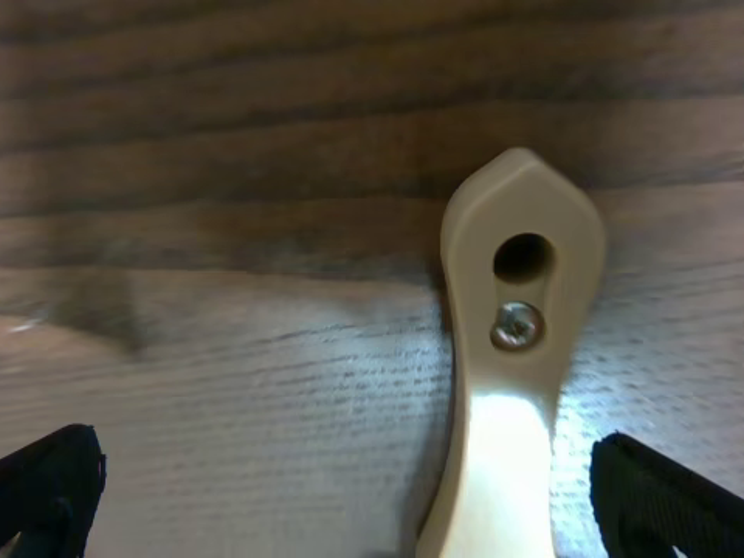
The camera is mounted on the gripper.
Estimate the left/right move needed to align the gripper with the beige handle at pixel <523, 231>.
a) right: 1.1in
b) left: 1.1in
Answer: a
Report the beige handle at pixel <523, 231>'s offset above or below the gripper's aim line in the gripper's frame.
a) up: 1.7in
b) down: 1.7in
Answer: a
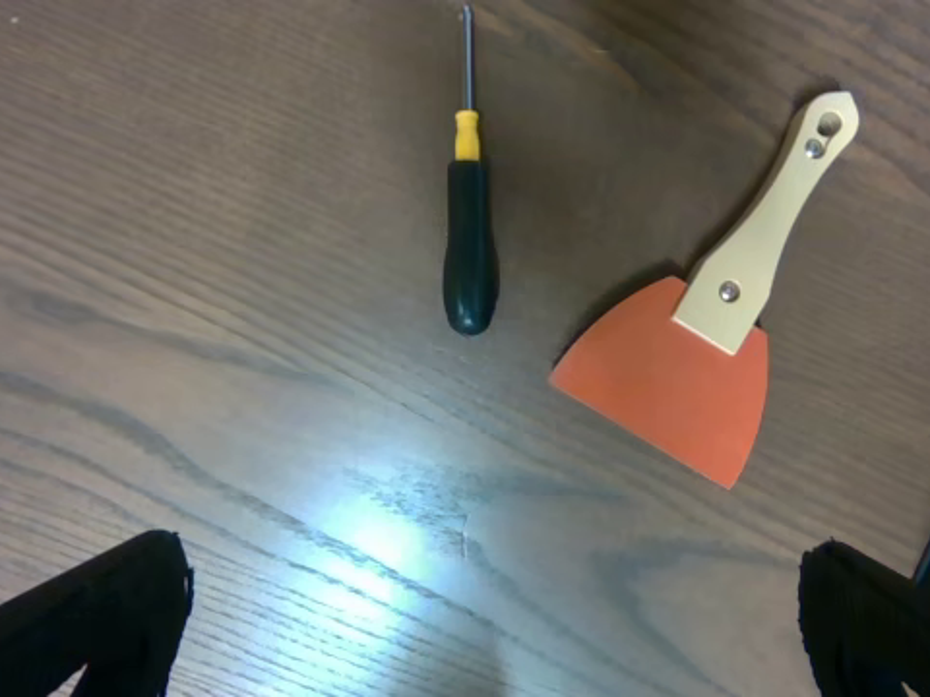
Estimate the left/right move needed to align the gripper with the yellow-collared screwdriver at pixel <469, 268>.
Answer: Left: 0.5in.
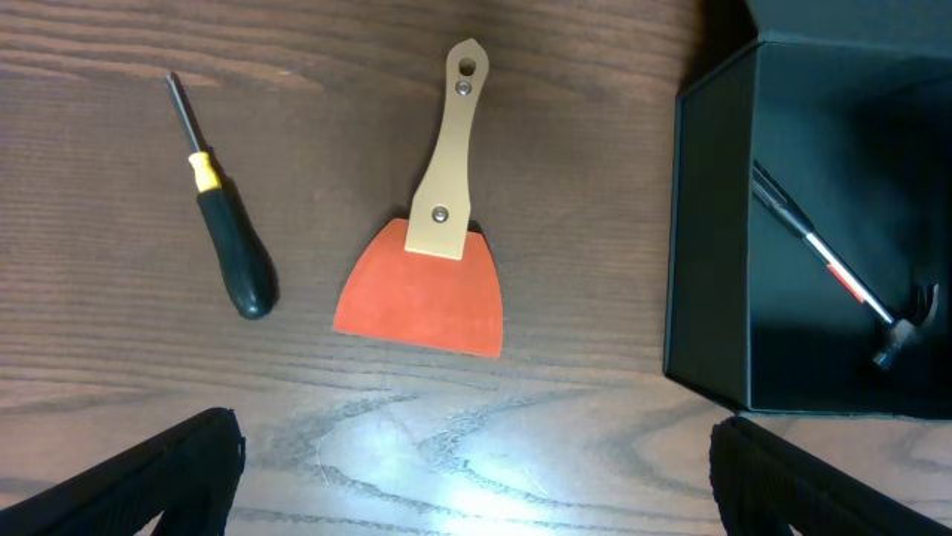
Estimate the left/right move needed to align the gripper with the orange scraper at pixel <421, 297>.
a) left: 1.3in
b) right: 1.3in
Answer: a
